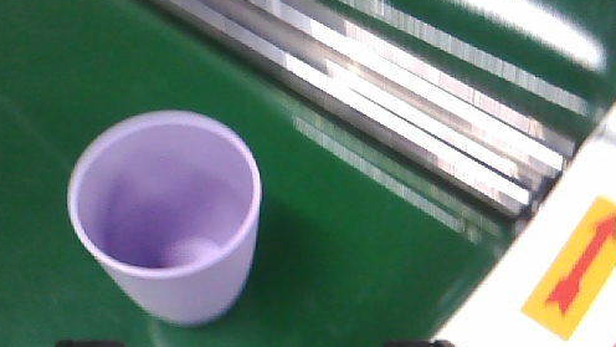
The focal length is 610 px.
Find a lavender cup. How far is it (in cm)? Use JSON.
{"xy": [165, 218], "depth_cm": 31.8}
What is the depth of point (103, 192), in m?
0.27
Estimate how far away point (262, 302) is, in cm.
32.8
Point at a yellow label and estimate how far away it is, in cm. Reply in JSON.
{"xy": [579, 269], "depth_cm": 28.7}
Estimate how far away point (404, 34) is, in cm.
40.9
